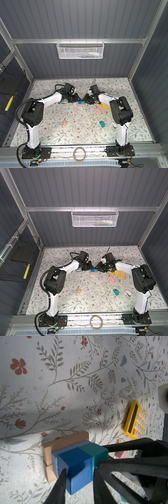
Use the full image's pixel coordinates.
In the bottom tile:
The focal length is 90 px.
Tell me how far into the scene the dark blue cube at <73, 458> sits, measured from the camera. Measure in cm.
10.7 cm.
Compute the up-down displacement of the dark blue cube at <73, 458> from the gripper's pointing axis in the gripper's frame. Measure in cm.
0.4 cm up.
